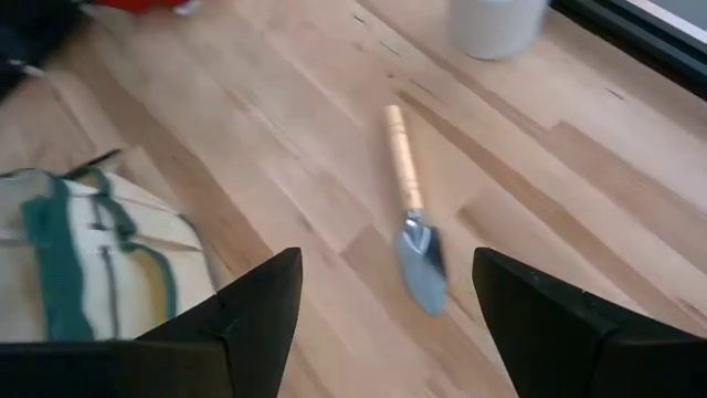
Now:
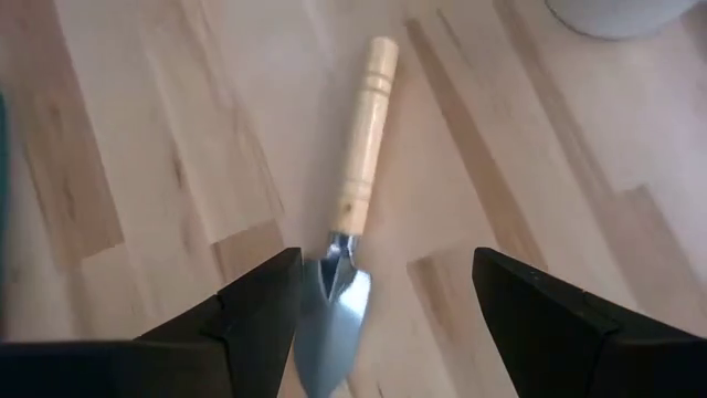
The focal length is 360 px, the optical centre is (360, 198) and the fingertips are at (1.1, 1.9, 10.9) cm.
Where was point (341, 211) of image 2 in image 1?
[405, 199]
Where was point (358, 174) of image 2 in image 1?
[406, 176]
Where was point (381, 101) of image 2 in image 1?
[403, 136]
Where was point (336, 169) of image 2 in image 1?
[392, 181]
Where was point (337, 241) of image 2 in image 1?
[410, 216]
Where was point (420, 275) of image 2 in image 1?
[464, 217]
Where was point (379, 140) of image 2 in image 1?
[410, 156]
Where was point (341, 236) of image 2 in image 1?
[410, 211]
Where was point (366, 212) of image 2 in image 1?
[420, 195]
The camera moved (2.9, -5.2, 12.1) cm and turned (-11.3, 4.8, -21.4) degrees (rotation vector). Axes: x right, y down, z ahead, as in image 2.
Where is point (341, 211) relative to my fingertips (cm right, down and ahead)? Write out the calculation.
In image 1: (405, 199)
Lens distortion: small
Corrected for the turn = (405, 199) rotated by (11.3, -4.8, 21.4) degrees = (385, 140)
Parallax in y = 140 - 211 = -71 px
Pixels from centre = 140 - 198 = -58 px
Depth = (focal length · move down - pixels from centre · move ahead) / parallax = (360 · (-5.2) - (-58) · 12.1) / (-71) = (-1872 - (-701.8)) / (-71) = -1170.2 / (-71) = 16.5 cm
Right of the camera = (x - centre x) · depth / focal length = (341 - 360) · 16.5 / 360 = -0.9 cm
Down from the camera = (y - centre y) · depth / focal length = (211 - 198) · 16.5 / 360 = 0.6 cm
From the fingertips = (right, down, depth) - fingertips = (-0.9, 0.6, 16.5) - (1.1, 1.9, 10.9) = (-2.0, -1.3, 5.6) cm
Would closing now pinch that exact spot? no
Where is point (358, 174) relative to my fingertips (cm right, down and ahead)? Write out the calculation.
In image 1: (406, 176)
Lens distortion: small
Corrected for the turn = (406, 176) rotated by (11.3, -4.8, 21.4) degrees = (395, 118)
Parallax in y = 118 - 174 = -56 px
Pixels from centre = 118 - 198 = -80 px
Depth = (focal length · move down - pixels from centre · move ahead) / parallax = (360 · (-5.2) - (-80) · 12.1) / (-56) = (-1872 - (-968)) / (-56) = -904 / (-56) = 16.1 cm
Right of the camera = (x - centre x) · depth / focal length = (358 - 360) · 16.1 / 360 = -0.1 cm
Down from the camera = (y - centre y) · depth / focal length = (174 - 198) · 16.1 / 360 = -1.1 cm
From the fingertips = (right, down, depth) - fingertips = (-0.1, -1.1, 16.1) - (1.1, 1.9, 10.9) = (-1.2, -3.0, 5.2) cm
Would closing now pinch that exact spot? no
